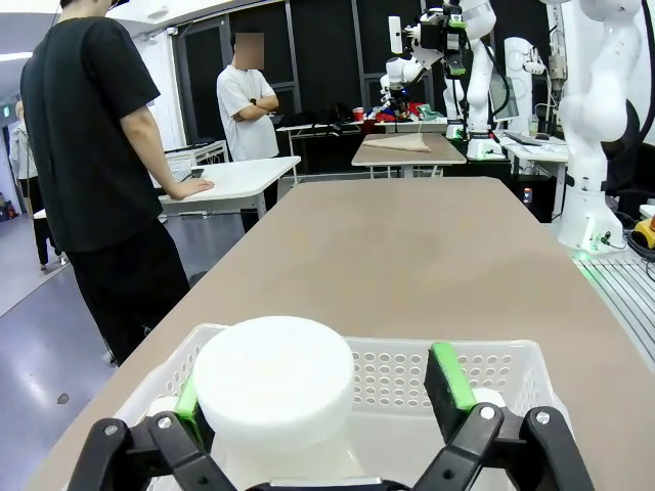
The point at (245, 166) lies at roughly 60.1 in from the camera.
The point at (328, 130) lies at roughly 165.1 in from the camera.
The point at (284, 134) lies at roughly 188.7 in from the camera.
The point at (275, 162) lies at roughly 60.3 in from the camera.
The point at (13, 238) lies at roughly 169.0 in from the camera.
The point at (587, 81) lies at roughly 121.1 in from the camera.
